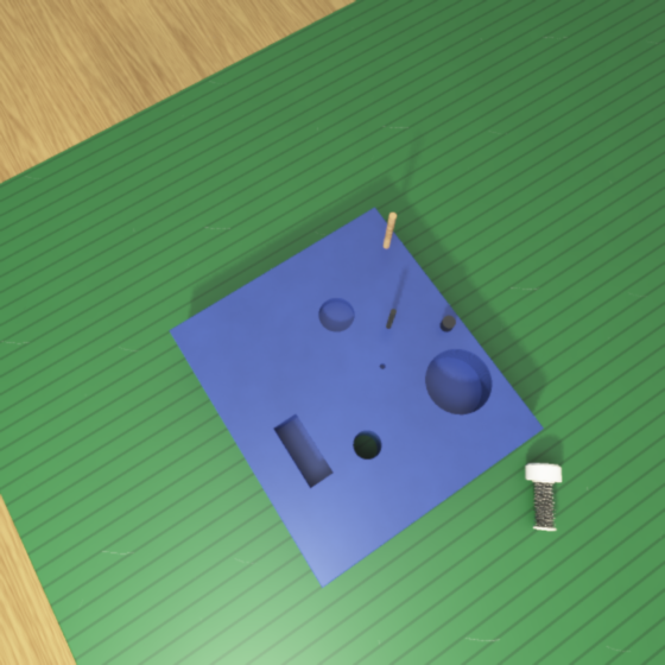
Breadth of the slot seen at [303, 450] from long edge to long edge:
19 millimetres
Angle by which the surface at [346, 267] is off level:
0 degrees
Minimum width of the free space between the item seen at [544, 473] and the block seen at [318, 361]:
18 millimetres
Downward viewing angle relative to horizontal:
74 degrees
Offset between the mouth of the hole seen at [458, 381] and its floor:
28 millimetres
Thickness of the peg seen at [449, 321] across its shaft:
10 millimetres
